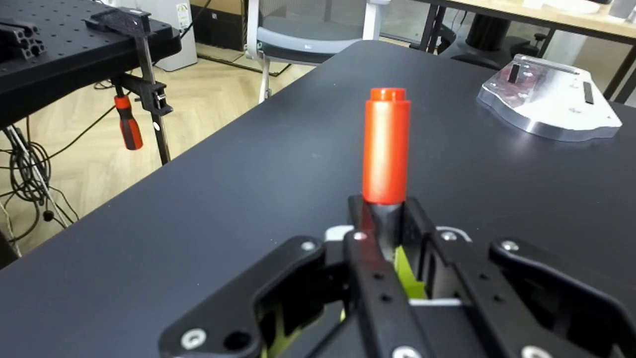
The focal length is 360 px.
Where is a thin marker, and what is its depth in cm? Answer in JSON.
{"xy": [387, 151], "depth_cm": 15.5}
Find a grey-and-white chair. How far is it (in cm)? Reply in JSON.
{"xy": [312, 39], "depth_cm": 138.1}
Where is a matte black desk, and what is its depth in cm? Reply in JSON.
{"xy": [238, 199], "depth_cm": 33.5}
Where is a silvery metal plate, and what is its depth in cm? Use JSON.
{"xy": [554, 100], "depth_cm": 54.5}
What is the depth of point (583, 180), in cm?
41.3
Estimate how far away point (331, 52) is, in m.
1.39
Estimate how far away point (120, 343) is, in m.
0.23
